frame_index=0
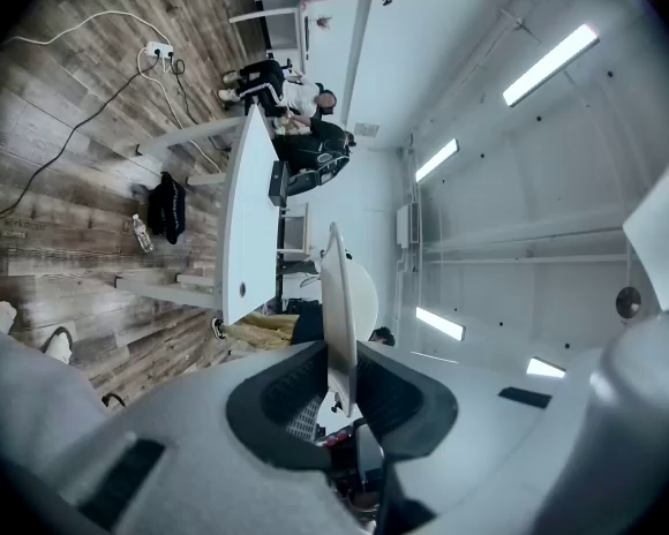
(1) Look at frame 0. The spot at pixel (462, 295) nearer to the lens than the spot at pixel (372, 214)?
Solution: yes
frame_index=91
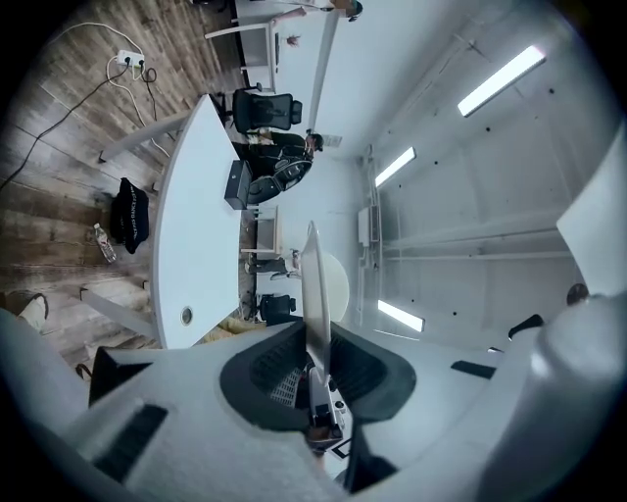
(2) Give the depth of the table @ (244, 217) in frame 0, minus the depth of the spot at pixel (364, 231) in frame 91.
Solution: -2.85 m
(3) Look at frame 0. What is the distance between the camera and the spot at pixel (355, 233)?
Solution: roughly 3.96 m
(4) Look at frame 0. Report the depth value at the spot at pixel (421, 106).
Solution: roughly 2.32 m
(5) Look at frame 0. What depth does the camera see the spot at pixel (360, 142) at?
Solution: roughly 3.70 m
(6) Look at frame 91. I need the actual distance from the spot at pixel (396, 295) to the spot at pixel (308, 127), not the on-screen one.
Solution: roughly 4.45 m
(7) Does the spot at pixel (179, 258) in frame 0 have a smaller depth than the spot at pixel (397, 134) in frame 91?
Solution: yes
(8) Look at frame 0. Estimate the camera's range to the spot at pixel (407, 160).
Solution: roughly 3.55 m
